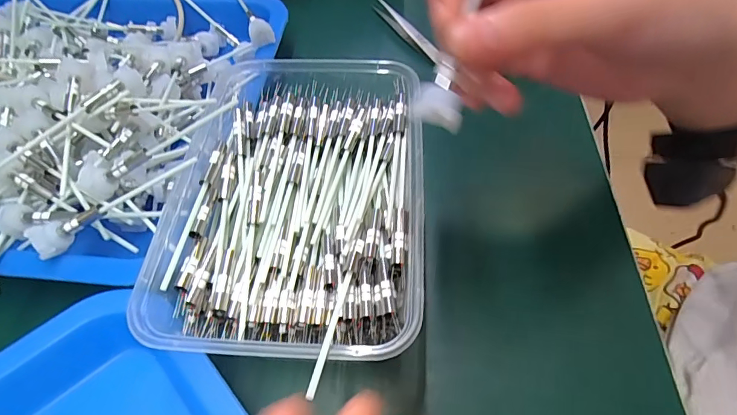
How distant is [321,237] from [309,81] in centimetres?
10.2

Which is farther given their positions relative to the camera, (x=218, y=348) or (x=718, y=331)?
(x=718, y=331)

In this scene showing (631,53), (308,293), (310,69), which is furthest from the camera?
(310,69)

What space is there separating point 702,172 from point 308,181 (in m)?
0.225

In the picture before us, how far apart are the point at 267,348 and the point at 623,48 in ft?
0.541

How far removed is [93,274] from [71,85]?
114mm

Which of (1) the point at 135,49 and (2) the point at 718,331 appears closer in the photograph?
(1) the point at 135,49

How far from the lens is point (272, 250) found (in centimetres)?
20.3

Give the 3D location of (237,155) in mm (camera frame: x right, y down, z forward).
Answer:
(-68, -27, 228)

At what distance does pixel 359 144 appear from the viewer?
9.43 inches

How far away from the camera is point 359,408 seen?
0.125 metres

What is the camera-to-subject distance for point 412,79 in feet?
0.796

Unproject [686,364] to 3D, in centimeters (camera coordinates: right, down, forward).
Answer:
(26.9, 13.3, 36.9)

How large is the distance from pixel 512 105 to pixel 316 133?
0.368ft

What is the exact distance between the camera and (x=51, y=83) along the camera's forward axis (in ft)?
0.841

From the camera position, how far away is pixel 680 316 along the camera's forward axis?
402 mm

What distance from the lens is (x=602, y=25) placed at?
14.3 centimetres

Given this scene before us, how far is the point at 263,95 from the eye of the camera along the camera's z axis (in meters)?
0.263

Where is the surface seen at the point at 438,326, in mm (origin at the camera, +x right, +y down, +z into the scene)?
(36, 61, 224)

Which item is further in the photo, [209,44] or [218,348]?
[209,44]

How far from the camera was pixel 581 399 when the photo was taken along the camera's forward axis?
20.3 centimetres

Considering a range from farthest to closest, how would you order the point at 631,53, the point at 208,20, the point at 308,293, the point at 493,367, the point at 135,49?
the point at 208,20 > the point at 135,49 > the point at 493,367 > the point at 308,293 > the point at 631,53

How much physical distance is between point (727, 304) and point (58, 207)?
506 mm
